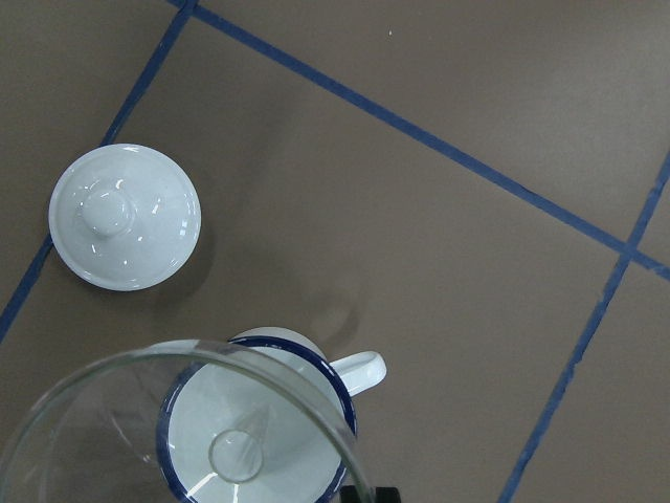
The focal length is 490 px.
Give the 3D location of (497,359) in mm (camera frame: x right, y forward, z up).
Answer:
(127, 381, -83)

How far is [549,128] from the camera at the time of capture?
1.279 ft

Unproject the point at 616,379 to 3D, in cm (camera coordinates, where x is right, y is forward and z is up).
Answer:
(22.3, 38.6, -10.0)

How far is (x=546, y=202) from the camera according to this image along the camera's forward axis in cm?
38.8

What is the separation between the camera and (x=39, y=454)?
20.8cm

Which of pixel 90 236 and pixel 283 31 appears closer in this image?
pixel 90 236

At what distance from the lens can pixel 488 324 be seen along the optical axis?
0.38 m

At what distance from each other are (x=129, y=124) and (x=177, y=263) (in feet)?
0.38

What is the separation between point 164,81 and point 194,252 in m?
0.13

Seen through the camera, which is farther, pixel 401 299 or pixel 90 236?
pixel 401 299

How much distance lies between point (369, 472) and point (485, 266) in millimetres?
182

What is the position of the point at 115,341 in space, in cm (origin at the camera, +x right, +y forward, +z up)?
(-16.5, 36.6, -6.5)

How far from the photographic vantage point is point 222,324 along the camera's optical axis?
0.37 metres

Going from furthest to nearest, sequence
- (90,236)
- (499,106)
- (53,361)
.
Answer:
(499,106) → (53,361) → (90,236)

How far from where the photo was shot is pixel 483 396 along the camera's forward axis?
0.38 meters

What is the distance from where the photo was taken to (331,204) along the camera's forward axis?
0.38 meters

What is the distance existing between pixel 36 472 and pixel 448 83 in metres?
0.36

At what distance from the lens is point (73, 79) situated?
1.217 feet

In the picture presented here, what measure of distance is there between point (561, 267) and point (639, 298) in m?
0.07

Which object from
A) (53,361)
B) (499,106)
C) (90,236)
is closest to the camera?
(90,236)

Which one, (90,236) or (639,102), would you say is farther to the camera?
(639,102)

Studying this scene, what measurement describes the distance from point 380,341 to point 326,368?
0.11 m

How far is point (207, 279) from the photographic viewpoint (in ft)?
1.22
